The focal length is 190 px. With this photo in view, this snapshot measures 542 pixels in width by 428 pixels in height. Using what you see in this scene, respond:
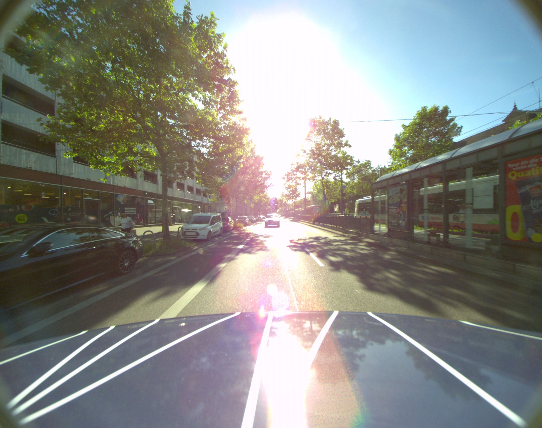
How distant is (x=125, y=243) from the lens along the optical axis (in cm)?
537

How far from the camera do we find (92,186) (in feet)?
47.5

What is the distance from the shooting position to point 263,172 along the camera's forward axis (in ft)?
74.3

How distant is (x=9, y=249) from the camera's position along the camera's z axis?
4082 mm

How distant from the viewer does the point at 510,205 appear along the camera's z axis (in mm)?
3995

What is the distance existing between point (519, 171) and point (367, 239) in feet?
20.9

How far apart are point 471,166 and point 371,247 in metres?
4.58

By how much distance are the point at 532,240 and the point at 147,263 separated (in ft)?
33.3

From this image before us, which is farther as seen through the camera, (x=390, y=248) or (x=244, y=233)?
(x=244, y=233)

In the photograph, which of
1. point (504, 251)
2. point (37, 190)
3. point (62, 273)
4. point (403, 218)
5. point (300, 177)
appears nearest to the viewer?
point (62, 273)

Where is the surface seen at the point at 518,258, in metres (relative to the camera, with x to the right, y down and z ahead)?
(5.04, 0.87, 3.89)

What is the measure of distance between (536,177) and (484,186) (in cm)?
993

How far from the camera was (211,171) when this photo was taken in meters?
11.9

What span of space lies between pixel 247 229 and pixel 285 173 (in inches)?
304

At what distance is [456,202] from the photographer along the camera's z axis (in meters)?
14.6

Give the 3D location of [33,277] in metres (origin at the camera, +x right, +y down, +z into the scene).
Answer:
(-4.04, 1.03, 3.22)

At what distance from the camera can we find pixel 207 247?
10628 mm

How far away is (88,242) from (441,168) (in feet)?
33.3

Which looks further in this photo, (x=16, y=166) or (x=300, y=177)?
(x=300, y=177)

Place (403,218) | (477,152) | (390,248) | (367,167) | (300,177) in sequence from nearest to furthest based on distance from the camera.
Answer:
(477,152), (403,218), (390,248), (300,177), (367,167)

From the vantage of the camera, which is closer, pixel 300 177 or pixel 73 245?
pixel 73 245

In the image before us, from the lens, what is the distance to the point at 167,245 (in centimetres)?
871

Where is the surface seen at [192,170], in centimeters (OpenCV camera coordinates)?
(-524, -301, 1250)
